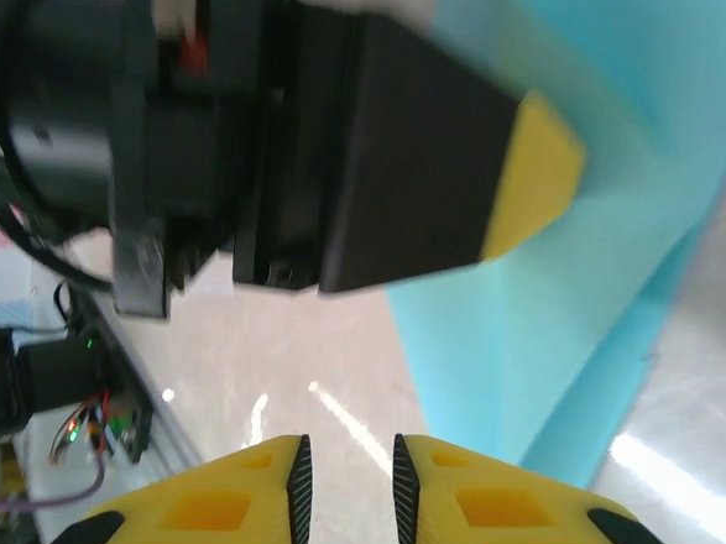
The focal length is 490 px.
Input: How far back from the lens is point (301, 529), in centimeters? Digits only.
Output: 8.2
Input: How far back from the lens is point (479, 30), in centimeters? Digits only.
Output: 15.0
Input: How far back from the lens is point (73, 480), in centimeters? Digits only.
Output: 57.4
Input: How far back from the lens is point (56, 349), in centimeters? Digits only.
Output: 39.7
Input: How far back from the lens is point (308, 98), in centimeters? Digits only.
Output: 9.6
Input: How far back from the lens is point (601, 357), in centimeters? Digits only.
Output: 13.3
